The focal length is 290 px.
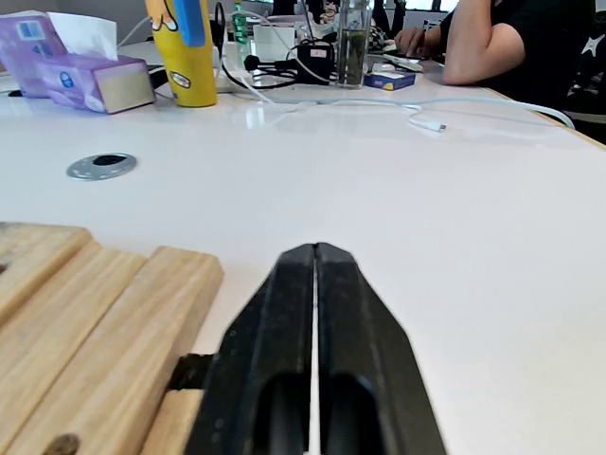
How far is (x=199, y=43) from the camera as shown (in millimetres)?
403

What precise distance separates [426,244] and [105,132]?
40.7 cm

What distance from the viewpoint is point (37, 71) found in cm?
46.8

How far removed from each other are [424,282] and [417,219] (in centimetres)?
7.2

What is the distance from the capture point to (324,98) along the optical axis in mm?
568

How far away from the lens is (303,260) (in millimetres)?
82

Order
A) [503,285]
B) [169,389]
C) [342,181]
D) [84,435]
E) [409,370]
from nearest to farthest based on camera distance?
[409,370], [84,435], [169,389], [503,285], [342,181]

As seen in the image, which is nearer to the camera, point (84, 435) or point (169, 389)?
point (84, 435)

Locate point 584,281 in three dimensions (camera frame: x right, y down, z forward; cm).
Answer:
(17.7, 2.5, 18.2)

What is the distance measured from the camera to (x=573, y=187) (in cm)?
28.5

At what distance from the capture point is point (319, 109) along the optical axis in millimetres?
497

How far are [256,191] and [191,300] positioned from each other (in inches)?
5.83

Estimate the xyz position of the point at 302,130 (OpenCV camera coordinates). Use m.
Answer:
(-0.008, -0.158, 0.407)

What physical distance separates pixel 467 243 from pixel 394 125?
0.290m

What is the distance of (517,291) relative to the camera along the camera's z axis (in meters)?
0.174

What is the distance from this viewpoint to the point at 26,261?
0.143 metres

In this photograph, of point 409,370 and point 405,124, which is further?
point 405,124

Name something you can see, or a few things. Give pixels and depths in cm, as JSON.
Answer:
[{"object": "short bar", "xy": [122, 331], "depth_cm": 12.1}]
